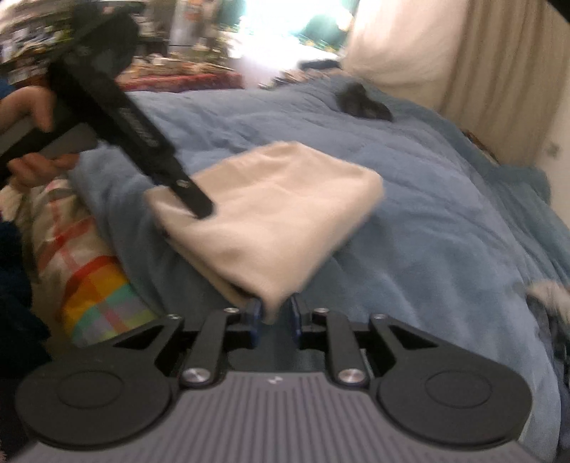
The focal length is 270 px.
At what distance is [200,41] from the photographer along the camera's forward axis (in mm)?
2188

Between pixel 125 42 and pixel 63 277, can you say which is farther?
pixel 63 277

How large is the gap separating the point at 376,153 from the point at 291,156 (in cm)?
31.4

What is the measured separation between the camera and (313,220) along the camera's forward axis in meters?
0.188

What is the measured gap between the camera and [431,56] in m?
1.247

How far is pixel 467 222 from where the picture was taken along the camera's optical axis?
0.284m

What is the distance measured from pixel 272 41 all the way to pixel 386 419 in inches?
101.24

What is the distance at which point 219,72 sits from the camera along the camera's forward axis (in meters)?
1.400

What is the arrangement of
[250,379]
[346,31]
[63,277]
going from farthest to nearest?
[346,31] > [63,277] > [250,379]

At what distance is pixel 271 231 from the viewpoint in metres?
0.182

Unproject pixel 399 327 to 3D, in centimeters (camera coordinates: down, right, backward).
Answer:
(3.0, 4.0, -7.6)

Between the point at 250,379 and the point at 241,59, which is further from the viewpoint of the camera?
the point at 241,59

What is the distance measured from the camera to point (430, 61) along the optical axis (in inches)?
50.15

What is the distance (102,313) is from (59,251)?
0.334 ft

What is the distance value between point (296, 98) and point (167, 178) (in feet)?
2.964

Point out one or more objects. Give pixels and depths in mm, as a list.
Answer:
- checked colourful cloth (96, 284): 190 mm

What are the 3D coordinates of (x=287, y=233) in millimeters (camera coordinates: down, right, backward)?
(-2, 8, -182)

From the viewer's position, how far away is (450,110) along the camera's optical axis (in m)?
1.343
